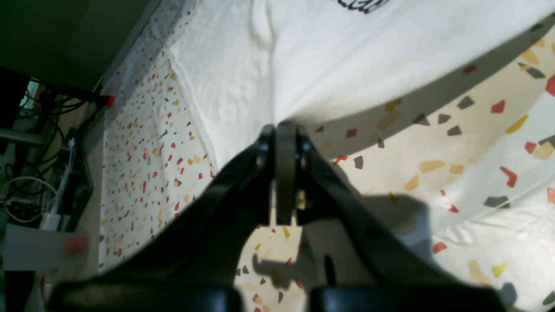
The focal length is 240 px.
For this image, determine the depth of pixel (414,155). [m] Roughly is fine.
0.16 meters
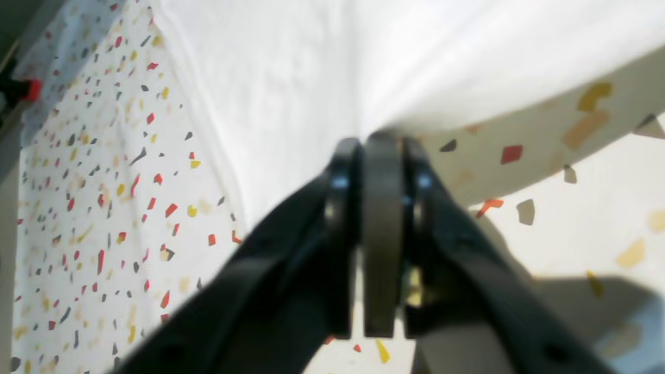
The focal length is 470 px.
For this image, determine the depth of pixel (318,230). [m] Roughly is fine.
0.09 meters
